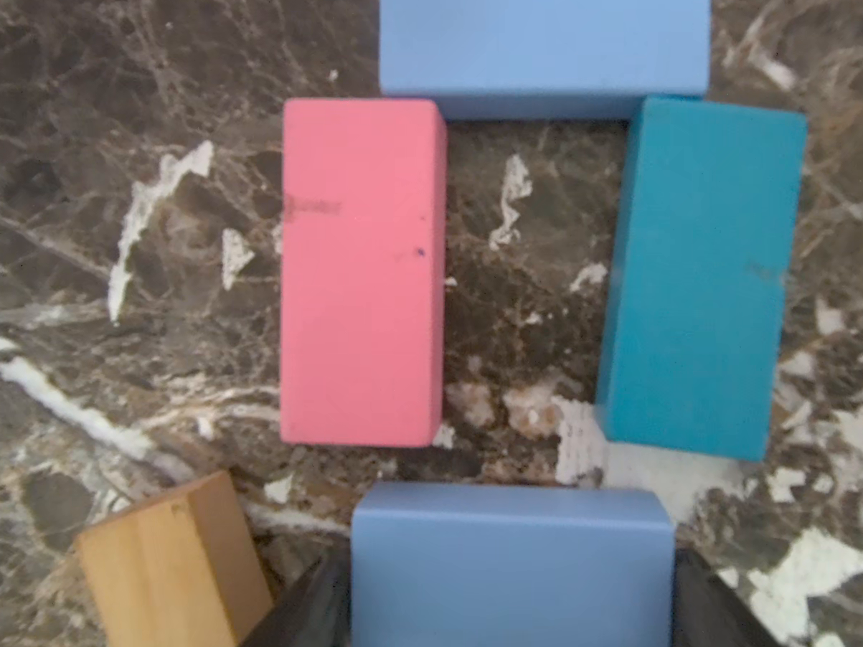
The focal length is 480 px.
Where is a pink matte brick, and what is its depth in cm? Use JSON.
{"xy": [363, 148], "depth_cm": 8.9}
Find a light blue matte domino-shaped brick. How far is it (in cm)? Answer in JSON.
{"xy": [549, 22], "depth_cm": 8.8}
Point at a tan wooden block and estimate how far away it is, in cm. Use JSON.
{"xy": [171, 566], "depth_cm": 9.3}
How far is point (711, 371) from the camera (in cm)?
8.8
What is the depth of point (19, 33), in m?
0.106
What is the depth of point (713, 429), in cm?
8.9
